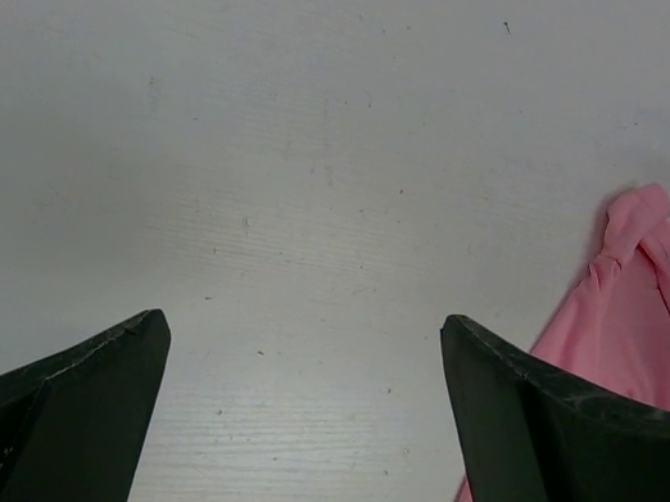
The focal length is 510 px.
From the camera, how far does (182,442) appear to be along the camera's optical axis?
0.291 meters

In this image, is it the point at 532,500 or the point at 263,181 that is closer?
the point at 532,500

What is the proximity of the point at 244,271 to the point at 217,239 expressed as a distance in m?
0.026

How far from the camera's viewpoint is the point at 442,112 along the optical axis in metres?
0.372

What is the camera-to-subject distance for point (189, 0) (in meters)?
0.307

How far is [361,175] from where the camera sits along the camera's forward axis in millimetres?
344

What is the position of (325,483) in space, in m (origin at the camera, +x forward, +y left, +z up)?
(0.322, 0.006, -0.151)

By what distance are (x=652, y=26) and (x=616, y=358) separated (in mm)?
297

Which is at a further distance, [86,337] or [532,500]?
[86,337]

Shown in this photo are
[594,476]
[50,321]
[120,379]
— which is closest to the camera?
[594,476]

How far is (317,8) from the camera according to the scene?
33.9 centimetres

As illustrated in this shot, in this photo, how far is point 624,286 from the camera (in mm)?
428

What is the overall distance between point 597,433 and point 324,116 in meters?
0.296

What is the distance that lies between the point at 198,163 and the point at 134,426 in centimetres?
20.6

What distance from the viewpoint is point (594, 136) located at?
1.403 feet

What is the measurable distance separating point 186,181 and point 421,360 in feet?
0.649

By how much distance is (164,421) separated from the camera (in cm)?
28.8

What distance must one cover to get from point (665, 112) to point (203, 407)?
465 millimetres

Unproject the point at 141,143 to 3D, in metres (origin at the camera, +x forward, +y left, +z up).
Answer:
(0.292, 0.113, 0.063)

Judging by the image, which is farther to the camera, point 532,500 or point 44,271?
point 44,271

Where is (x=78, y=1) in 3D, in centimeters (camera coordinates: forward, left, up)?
(28.4, 14.5, 14.1)

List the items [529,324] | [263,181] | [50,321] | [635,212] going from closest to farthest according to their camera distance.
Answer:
1. [50,321]
2. [263,181]
3. [529,324]
4. [635,212]

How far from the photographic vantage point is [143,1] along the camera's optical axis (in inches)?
11.70
